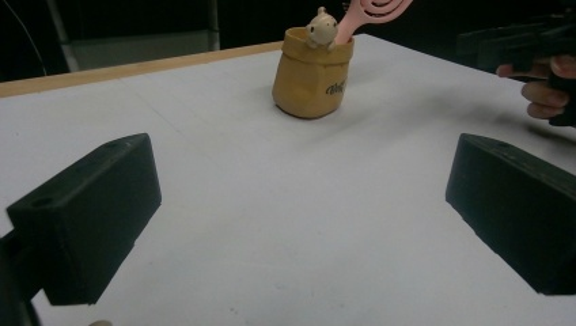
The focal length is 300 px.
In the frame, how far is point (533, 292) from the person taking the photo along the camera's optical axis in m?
0.174

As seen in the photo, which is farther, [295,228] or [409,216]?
[409,216]

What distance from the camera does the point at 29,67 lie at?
4.327 feet

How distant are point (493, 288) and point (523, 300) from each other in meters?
0.016

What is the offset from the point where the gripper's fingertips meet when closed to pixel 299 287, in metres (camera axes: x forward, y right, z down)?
(0.054, 0.001, 0.073)

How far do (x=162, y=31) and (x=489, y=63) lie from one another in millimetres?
1744

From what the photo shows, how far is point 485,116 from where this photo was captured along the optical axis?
0.380 m

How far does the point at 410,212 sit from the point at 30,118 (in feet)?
1.118

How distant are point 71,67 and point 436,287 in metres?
1.731

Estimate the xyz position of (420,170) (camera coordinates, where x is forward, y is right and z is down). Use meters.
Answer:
(0.266, 0.119, 0.006)

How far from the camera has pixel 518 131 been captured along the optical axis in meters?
0.353

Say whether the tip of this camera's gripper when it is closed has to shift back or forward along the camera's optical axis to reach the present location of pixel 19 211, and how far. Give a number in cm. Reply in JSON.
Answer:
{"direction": "back", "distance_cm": 5.8}

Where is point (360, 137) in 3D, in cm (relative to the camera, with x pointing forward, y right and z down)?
(30.1, 7.4, -2.6)

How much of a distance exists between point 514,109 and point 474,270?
1.083 ft

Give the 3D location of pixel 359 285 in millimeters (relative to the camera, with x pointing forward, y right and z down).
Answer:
(167, 40, 69)

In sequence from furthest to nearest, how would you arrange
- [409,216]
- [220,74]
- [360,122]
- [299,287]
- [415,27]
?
1. [415,27]
2. [220,74]
3. [360,122]
4. [409,216]
5. [299,287]

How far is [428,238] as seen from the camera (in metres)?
0.201

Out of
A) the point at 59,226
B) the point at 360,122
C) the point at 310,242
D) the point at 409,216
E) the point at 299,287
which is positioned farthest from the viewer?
the point at 360,122

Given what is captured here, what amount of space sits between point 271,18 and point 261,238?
2005 millimetres

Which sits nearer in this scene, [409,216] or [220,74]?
[409,216]

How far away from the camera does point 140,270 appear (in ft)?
0.526

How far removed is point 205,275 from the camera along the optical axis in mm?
162

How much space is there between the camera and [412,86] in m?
0.442

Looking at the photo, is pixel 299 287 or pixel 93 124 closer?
pixel 299 287

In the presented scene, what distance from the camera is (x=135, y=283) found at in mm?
154

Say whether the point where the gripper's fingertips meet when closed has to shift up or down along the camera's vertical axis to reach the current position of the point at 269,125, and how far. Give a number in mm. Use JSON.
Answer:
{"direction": "up", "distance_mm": 34}

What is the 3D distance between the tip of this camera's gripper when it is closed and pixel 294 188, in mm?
123
